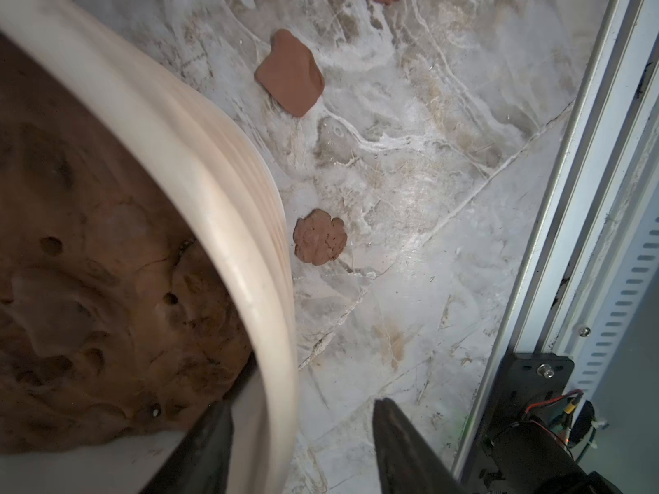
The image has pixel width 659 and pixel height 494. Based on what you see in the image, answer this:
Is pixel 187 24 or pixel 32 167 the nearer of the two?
pixel 32 167

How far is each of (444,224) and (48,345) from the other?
264mm

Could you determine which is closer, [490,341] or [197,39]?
[197,39]

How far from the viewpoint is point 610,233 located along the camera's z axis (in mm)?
271

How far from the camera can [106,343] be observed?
0.371 ft

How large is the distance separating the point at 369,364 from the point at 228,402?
0.740ft

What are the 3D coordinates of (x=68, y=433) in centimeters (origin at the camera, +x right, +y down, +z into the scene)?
(-13.5, 9.0, 12.7)

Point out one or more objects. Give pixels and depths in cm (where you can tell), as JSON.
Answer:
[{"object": "soil", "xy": [42, 257], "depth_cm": 10.0}, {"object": "pot", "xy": [213, 184]}]

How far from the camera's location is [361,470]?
1.053ft

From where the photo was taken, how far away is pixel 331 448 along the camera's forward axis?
1.000 ft

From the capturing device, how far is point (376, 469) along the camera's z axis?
0.074 metres

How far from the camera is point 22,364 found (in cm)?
10.9

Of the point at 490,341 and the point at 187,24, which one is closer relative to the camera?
the point at 187,24

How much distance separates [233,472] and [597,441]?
47.2 cm

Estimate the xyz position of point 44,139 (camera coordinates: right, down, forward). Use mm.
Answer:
(-103, -36, 92)

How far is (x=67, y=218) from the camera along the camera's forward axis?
9.9 centimetres

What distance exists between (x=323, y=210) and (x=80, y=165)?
0.156 m

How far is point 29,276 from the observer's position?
98mm
